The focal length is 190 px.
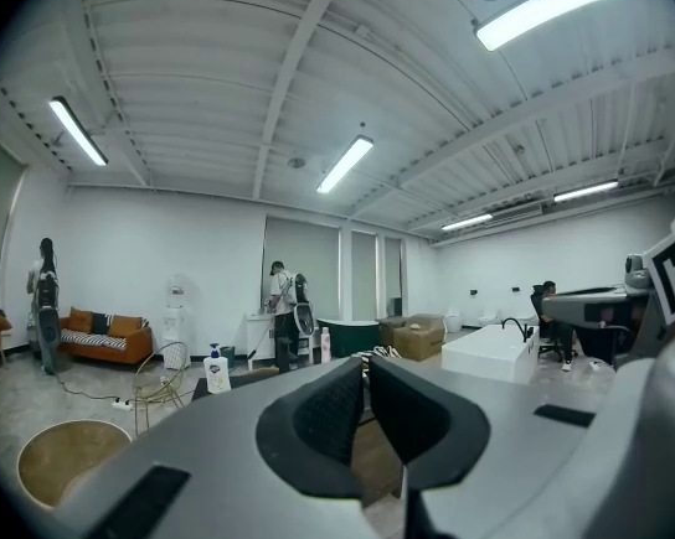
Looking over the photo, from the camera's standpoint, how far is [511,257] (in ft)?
10.83

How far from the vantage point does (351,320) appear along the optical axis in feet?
12.51

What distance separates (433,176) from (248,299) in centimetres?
356.5

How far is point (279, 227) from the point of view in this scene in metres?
3.46

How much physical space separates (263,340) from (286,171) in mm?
2472

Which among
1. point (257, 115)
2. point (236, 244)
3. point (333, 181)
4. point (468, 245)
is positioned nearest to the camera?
point (257, 115)

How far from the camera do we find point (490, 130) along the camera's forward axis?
123.8 cm

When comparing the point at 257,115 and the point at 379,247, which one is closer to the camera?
the point at 257,115

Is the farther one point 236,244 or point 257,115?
point 236,244

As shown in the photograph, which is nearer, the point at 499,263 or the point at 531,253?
the point at 531,253

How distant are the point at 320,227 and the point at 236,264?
1.77 metres

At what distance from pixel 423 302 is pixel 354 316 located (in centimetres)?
216.1

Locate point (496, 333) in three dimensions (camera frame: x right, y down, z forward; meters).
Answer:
(1.888, 0.813, 1.729)

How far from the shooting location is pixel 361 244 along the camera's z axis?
13.901ft

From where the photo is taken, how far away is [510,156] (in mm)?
1625

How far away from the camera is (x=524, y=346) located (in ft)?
3.81

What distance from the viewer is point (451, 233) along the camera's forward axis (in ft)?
15.34

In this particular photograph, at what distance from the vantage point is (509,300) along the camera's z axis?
10.887 feet

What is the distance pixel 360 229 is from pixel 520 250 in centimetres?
384.1

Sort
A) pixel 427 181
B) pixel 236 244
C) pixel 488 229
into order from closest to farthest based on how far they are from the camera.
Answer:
pixel 427 181, pixel 236 244, pixel 488 229

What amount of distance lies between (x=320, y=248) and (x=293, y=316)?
1.70 metres

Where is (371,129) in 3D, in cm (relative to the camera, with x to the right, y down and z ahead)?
(33.3, -151.0, 169.0)

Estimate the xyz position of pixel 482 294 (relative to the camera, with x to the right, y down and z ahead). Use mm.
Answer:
(3648, 678, 3936)
